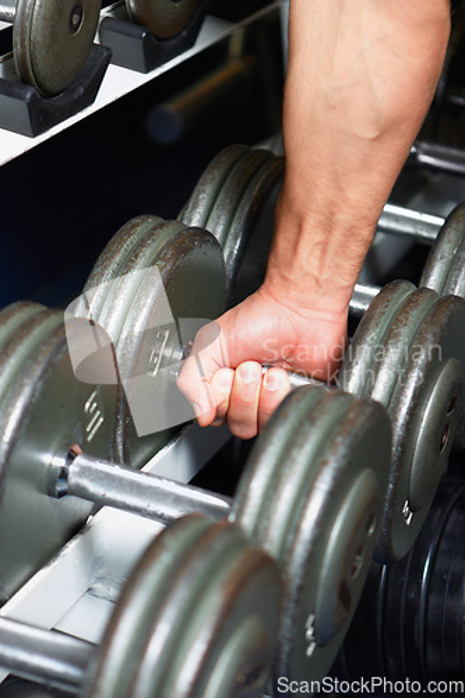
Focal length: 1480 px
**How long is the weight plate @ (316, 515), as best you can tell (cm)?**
20.5 cm

